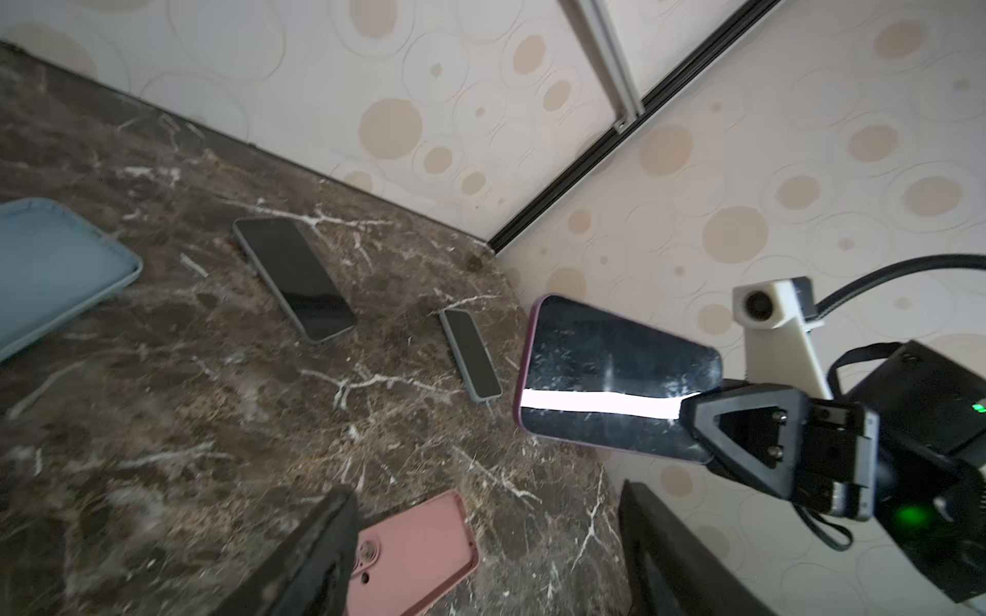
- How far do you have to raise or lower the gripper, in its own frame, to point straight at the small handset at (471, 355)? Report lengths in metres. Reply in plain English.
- For the arm to point straight at the small handset at (471, 355), its up/down shift in the end effector's frame is 0.216 metres down.
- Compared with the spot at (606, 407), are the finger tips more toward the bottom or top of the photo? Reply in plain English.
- The finger tips are closer to the bottom edge than the spot at (606, 407).
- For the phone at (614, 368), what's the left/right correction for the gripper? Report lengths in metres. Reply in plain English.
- Lining my fingers up with the phone at (614, 368) takes a sideways move of 0.074 metres right.
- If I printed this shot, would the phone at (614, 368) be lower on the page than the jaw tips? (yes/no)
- No.
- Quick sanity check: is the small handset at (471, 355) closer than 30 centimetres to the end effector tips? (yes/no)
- No
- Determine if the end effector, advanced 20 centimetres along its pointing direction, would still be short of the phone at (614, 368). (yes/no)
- No
